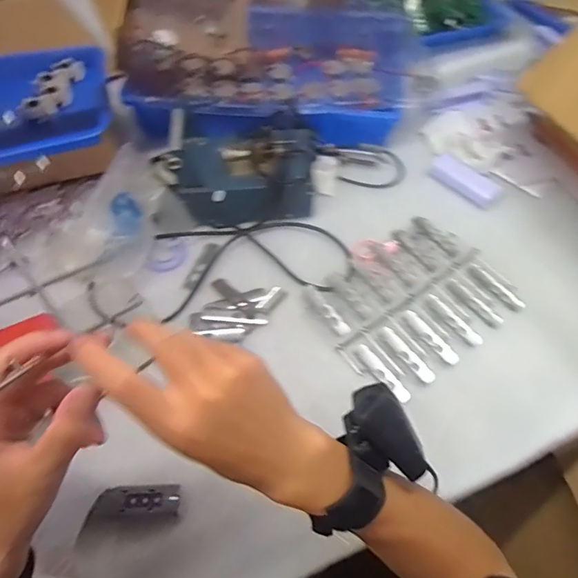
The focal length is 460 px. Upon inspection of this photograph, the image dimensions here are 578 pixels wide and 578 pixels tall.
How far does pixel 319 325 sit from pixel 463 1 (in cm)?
76.8

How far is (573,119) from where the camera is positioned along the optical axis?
1.933 ft

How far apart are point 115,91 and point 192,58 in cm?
17.9

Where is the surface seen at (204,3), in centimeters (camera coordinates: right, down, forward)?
(-14.0, -47.2, 76.4)

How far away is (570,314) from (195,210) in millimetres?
499

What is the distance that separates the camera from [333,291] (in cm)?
58.7

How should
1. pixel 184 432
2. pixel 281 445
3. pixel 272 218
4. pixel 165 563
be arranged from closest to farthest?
pixel 184 432, pixel 281 445, pixel 165 563, pixel 272 218

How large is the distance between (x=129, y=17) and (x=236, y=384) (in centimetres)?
66.2

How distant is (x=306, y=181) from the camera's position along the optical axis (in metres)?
0.619

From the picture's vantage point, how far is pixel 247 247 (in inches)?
24.38

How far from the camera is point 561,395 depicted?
50.8 cm

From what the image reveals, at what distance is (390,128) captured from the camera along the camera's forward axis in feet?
2.415

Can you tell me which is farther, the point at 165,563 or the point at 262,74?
the point at 262,74

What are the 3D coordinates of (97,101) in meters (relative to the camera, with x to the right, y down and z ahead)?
(-0.286, -0.281, 0.689)

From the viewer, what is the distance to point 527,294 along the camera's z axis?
0.589 m

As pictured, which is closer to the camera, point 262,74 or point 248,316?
point 248,316

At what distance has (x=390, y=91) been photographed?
2.279 feet

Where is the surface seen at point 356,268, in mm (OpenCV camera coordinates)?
(89, -27, 609)

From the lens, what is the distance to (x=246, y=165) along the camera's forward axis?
611mm

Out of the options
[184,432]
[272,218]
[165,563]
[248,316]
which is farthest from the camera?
[272,218]

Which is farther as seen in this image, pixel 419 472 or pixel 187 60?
pixel 187 60

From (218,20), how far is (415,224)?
0.503 m

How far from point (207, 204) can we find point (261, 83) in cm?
20.7
